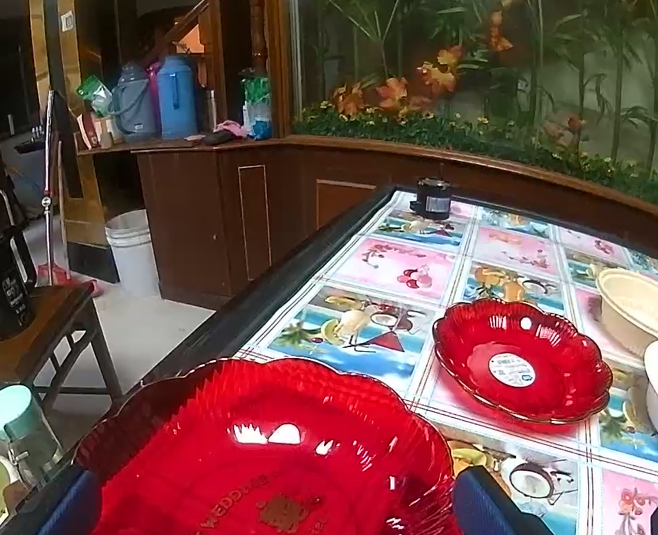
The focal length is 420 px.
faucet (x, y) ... not in frame
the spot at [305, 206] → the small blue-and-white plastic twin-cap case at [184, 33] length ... not in frame
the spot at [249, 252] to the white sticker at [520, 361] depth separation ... 1.31 m
